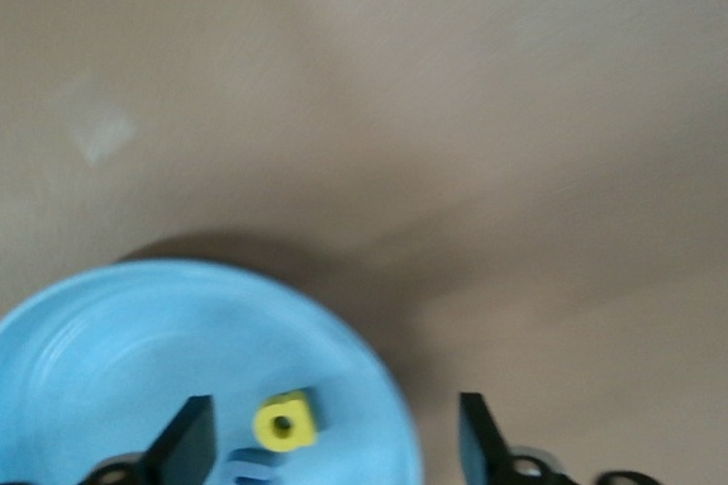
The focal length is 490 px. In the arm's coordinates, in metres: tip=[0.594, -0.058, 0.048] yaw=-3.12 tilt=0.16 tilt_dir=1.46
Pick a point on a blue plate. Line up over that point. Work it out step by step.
Blue plate: pixel (84, 371)
Going straight down, the gripper lands at: (346, 347)
Gap right in the picture ≈ -0.118 m
Gap up in the picture ≈ -0.013 m
Picture right, in the arm's axes = (cos(yaw), sin(yaw)) = (cos(-3.12), sin(-3.12)) = (-1.000, -0.022)
Picture up, in the arm's axes = (-sin(yaw), cos(yaw)) = (0.022, -1.000)
Move = gap right · picture right + gap up · picture up = -0.118 · (-1.000, -0.022) + (-0.013) · (0.022, -1.000) = (0.118, 0.016) m
New position = tip + move = (0.594, -0.058) + (0.118, 0.016) = (0.712, -0.042) m
Distance to move = √(0.118² + 0.016²) = 0.119 m
Lined up already (within 0.02 m)? 0.119 ≥ 0.02, so no
